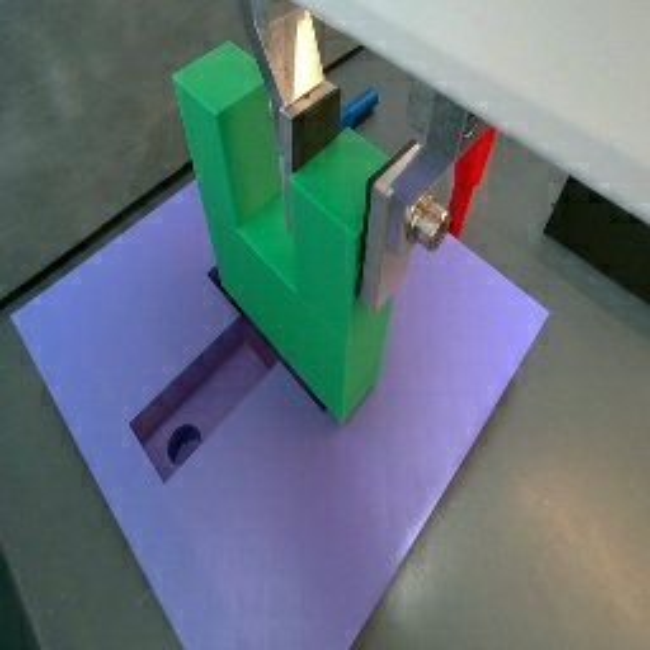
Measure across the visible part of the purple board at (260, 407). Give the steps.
Physical size ≈ 23.7 cm
Opposite edges: (58, 285), (430, 510)
Size in pixels = √((430 - 58)² + (510 - 285)²) = 435 px
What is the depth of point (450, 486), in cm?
24.5
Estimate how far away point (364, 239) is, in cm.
12.7
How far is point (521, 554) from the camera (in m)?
0.227
